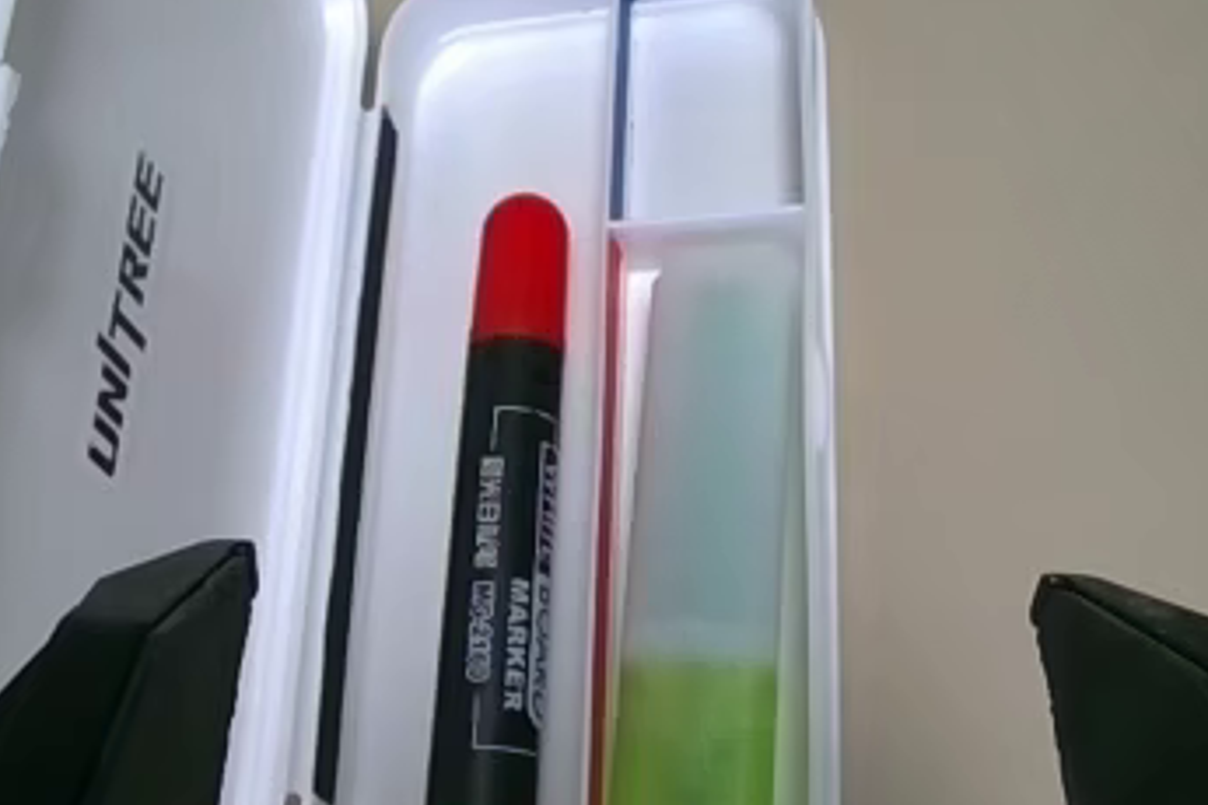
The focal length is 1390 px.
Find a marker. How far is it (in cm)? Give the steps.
Location: (484, 768)
Edges: (454, 534), (552, 543)
Size in the image = √((552 - 454)² + (543 - 534)²) = 98 px
Physical size ≈ 1.7 cm
Depth = focal length × physical size / size in the image = 1390 × 1.7 / 98 = 24.1 cm
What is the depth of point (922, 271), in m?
0.247
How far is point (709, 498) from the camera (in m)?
0.235
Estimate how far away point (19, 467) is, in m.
0.188
